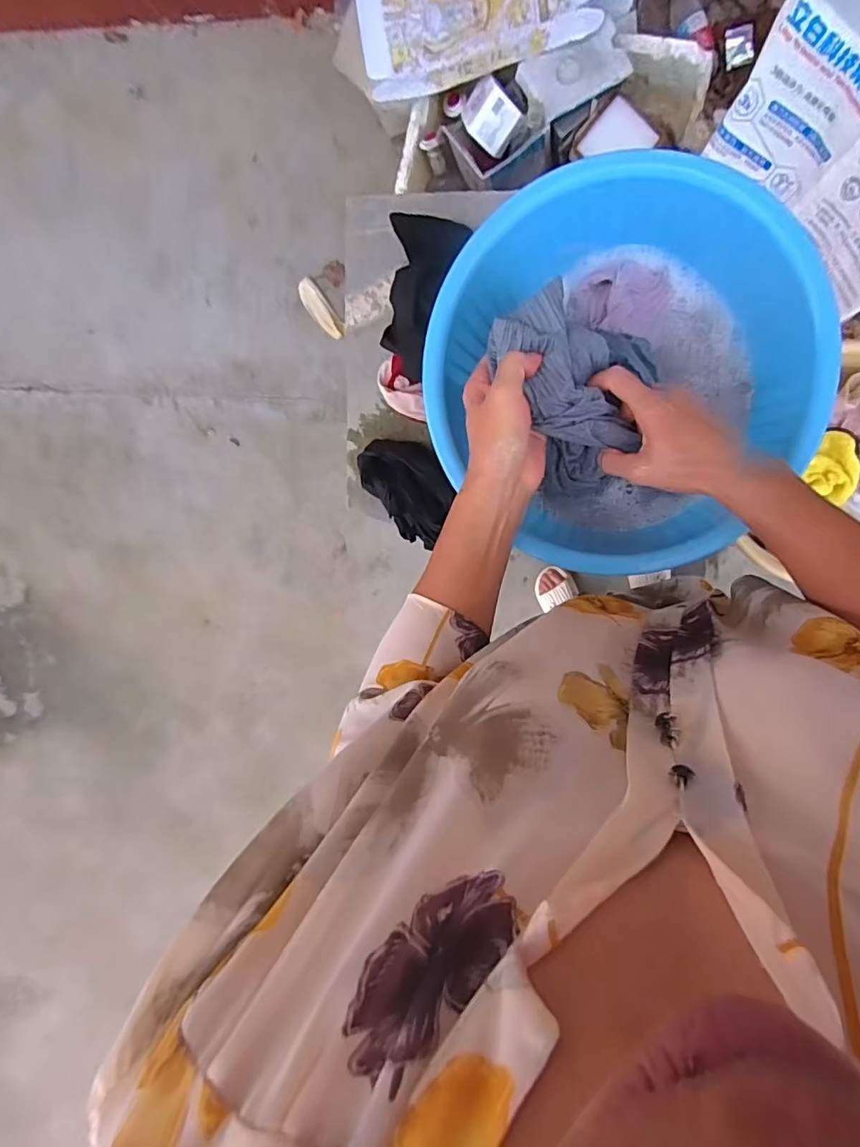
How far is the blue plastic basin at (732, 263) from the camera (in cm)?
51.3
